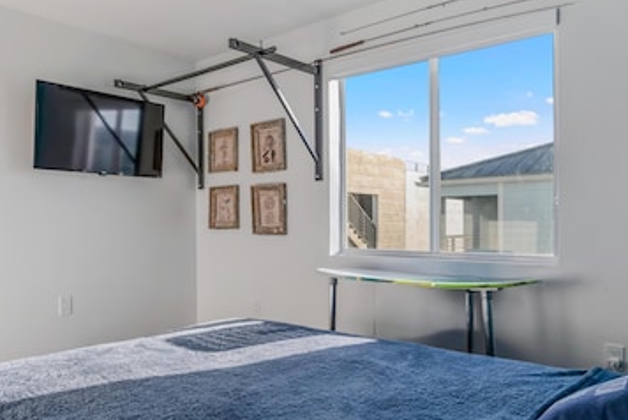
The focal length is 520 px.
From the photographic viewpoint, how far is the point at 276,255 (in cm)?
371

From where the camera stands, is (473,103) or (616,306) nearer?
(616,306)

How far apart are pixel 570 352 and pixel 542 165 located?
0.93 m

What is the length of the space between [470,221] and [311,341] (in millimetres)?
1465

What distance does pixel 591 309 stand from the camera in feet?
8.63

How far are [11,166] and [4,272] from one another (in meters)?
0.66

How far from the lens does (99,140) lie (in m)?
3.35

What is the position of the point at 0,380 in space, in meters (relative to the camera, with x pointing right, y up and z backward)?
(-0.88, -0.48, -1.36)

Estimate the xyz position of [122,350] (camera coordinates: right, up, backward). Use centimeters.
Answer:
(-67, -49, -175)

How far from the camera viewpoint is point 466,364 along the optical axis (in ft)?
5.88

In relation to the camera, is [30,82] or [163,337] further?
[30,82]

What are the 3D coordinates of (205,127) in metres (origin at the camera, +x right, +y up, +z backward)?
(-0.89, 0.66, -4.17)

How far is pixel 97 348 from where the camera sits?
1.75m

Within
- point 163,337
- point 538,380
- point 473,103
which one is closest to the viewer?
point 538,380

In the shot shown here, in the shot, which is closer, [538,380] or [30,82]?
[538,380]

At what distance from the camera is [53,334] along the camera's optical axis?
324cm

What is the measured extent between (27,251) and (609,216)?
10.5 feet

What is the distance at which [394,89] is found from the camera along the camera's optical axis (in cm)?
341

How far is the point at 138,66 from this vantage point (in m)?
3.84

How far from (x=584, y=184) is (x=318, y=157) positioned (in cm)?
147

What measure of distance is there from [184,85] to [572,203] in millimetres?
2926

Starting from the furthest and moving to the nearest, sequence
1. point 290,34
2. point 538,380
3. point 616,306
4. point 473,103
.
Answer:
point 290,34 → point 473,103 → point 616,306 → point 538,380
